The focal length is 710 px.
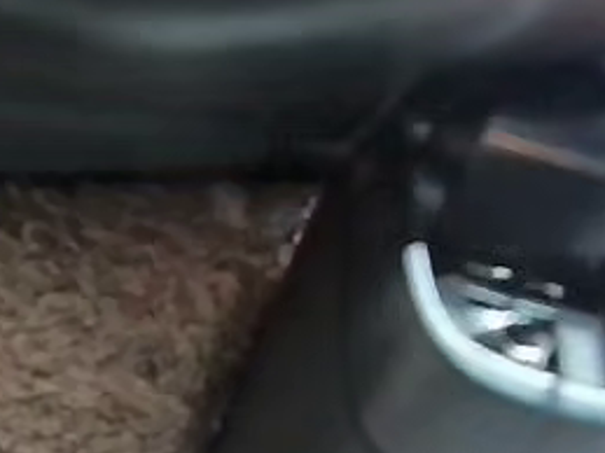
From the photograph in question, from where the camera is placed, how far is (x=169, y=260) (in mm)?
76

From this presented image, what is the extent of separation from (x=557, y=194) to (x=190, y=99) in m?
0.033

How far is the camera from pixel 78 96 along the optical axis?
0.062 metres

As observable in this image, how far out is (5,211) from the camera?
0.071 meters

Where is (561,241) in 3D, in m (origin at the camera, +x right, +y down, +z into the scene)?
(0.023, 0.002, 0.068)

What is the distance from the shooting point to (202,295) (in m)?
0.078

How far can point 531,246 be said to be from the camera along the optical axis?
0.223ft

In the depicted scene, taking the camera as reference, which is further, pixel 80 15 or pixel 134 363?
pixel 134 363

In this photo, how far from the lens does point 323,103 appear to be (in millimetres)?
67

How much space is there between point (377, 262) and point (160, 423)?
0.104 feet

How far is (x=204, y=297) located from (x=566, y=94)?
0.038m

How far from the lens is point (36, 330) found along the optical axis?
71 mm

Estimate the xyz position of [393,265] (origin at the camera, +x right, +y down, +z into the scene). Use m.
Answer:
(0.008, 0.004, 0.064)

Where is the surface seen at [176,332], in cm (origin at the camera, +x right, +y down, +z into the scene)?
(-1.4, 1.2, 7.7)

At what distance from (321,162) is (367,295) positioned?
0.015 m

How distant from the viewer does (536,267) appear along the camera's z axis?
2.69 inches

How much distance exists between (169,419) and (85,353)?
0.041 ft

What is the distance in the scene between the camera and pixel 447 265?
66 mm
